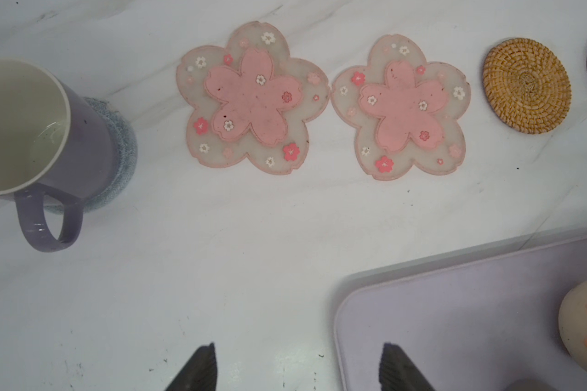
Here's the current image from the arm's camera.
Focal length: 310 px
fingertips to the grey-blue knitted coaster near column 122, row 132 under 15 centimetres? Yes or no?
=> no
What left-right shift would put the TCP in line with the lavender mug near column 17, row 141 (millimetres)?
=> Close to 236 millimetres left.
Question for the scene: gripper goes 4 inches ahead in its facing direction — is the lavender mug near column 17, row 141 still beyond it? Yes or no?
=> yes
